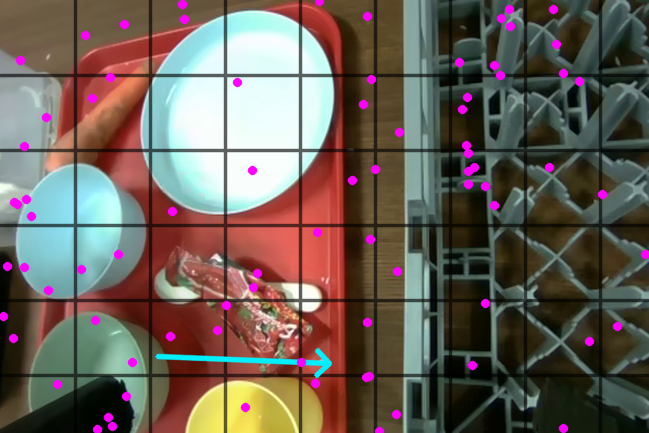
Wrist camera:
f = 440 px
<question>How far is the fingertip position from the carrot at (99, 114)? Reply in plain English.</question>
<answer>From the fingertips, the distance to the carrot at (99, 114) comes to 41.5 centimetres.</answer>
